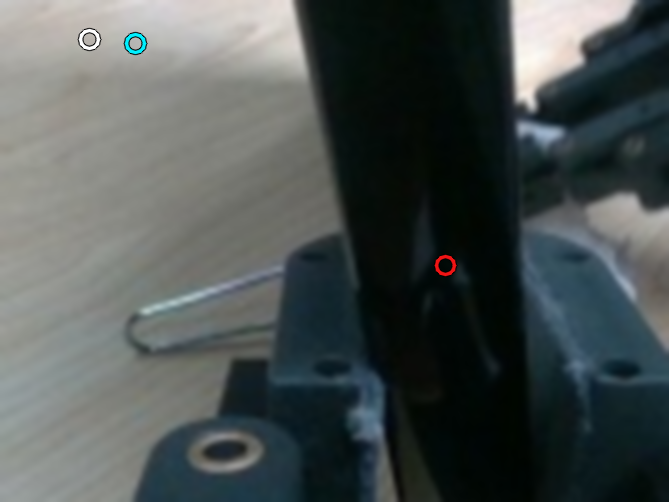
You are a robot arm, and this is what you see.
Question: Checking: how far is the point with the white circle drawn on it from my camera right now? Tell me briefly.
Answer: Around 39.4 cm.

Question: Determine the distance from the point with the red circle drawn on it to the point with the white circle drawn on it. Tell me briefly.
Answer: Approximately 34.9 cm.

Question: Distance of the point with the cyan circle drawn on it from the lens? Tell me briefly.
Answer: About 39.7 cm.

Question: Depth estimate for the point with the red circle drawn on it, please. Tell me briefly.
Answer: Approximately 7.6 cm.

